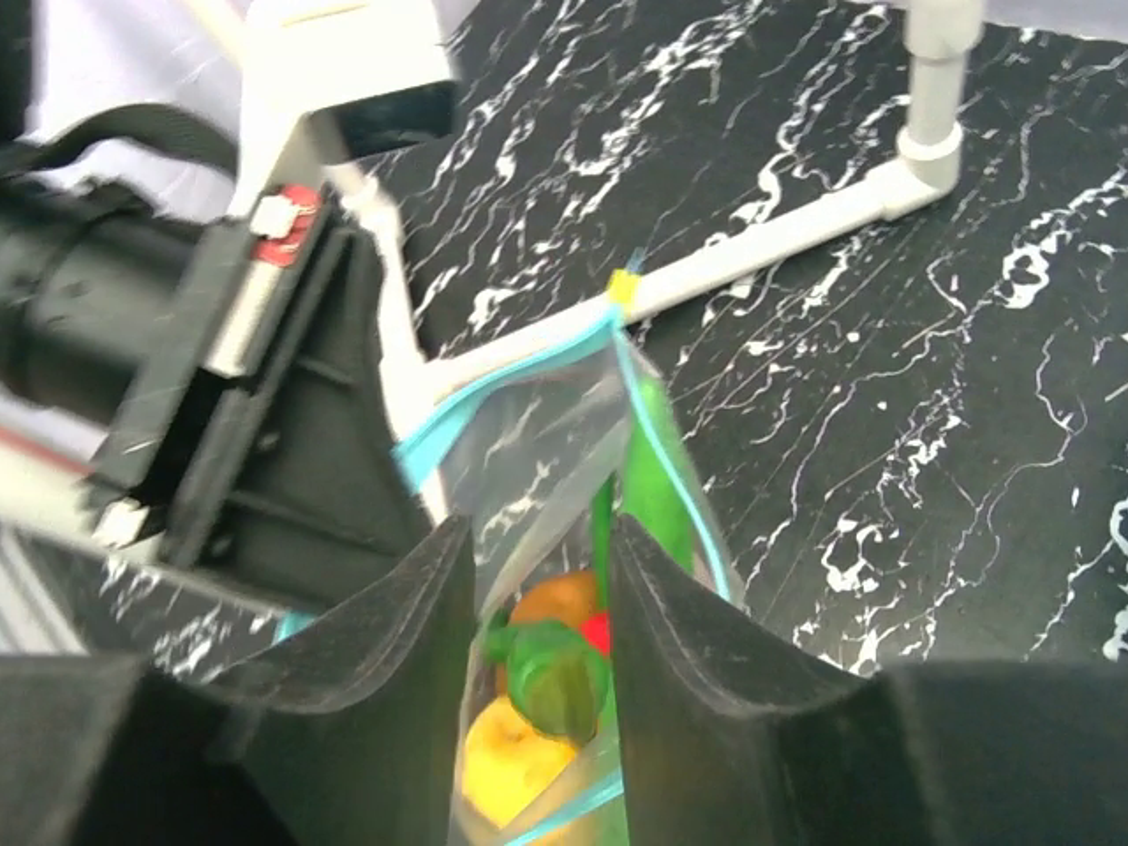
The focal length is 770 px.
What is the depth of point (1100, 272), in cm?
41.8
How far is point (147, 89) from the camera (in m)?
0.614
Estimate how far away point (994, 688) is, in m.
0.033
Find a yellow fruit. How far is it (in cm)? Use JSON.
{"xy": [517, 758], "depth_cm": 31.8}
